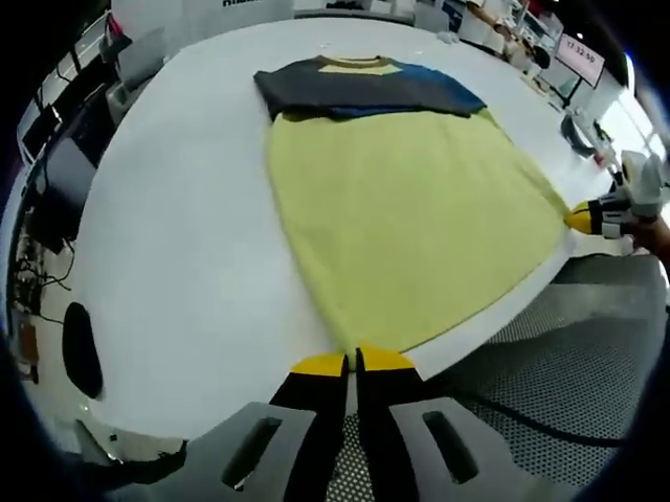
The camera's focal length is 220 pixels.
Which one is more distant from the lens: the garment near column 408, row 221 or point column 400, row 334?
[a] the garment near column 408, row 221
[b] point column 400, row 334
[a] the garment near column 408, row 221
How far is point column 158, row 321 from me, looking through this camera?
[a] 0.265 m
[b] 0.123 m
[b] 0.123 m
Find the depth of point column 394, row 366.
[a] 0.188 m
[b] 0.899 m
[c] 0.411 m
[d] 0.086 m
[d] 0.086 m
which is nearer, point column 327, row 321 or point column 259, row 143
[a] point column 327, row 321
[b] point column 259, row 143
[a] point column 327, row 321
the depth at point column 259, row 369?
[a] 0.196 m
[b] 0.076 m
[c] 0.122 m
[c] 0.122 m
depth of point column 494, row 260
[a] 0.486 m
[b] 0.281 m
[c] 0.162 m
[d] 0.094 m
[c] 0.162 m
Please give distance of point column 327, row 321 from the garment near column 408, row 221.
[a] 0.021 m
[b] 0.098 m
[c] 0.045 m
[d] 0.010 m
[b] 0.098 m
